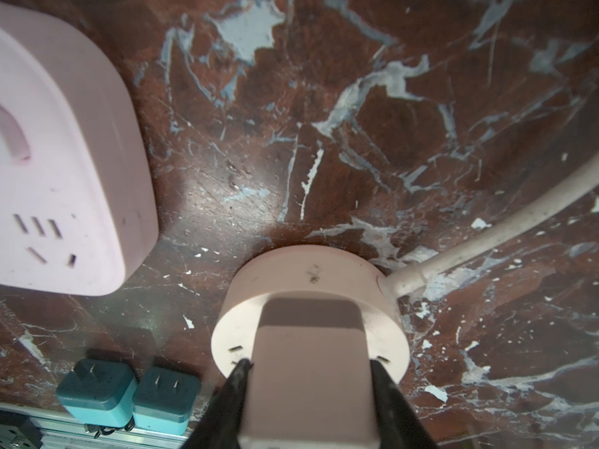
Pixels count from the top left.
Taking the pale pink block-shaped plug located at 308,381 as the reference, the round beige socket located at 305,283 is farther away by 3.0 cm.
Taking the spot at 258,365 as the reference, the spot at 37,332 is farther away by 10.7 cm.
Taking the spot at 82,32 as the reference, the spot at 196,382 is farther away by 11.1 cm.
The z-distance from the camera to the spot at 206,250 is 13.5 cm.
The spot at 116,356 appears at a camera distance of 19.9 cm.
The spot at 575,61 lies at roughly 8.0 cm from the camera.
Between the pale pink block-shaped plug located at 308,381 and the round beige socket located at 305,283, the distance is 3.7 cm.
